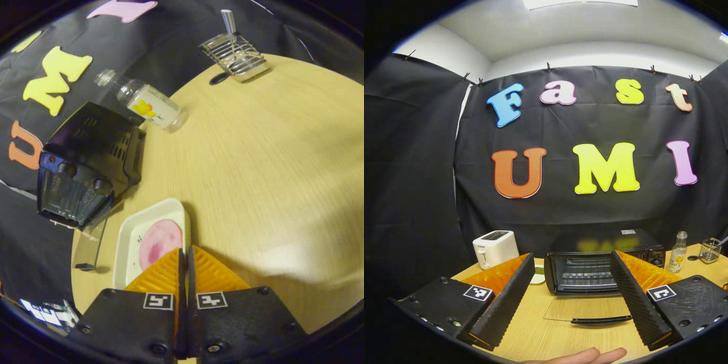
(1) Compute the depth of the black electric oven @ (602, 255) in camera coordinates.
Solution: 340 mm
(2) In this picture, how far from the camera is the white toaster @ (496, 248)?
Solution: 553 mm
(3) Give an estimate of the distance between the white toaster @ (496, 248) and the spot at pixel (561, 71).
Solution: 1194 mm
(4) how far away is the spot at pixel (492, 93) from the spot at pixel (524, 85)
Solution: 228 mm
(5) Does the camera see the spot at pixel (586, 205) at a greater distance than the spot at pixel (524, 85)? Answer yes or no.
Solution: No
(6) Taking depth into account, what's the distance between the spot at pixel (523, 106) and the black electric oven @ (602, 255)?
Solution: 952 mm
